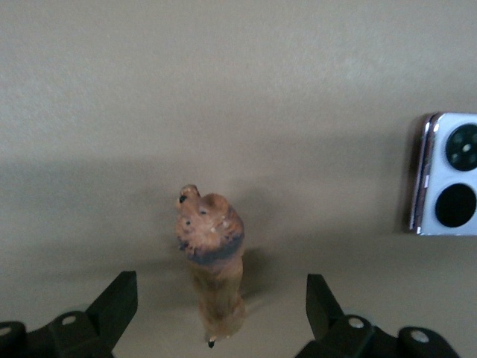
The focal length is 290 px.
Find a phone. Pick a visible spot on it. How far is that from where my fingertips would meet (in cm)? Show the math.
Where the fingertips would meet: pixel (222, 291), depth ≈ 16.4 cm
Phone: pixel (444, 199), depth ≈ 19.1 cm
Ahead = object depth − fingertip depth = 19.1 − 16.4 = 2.7 cm
Right of the fingertips ≈ 14.7 cm
Down from the fingertips ≈ -5.1 cm
Distance = √(ahead² + right² + down²) = √(2.7² + 14.7² + (-5.1)²) = 15.8 cm
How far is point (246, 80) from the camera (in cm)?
18.4
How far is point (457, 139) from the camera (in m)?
0.185
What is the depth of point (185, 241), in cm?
13.1
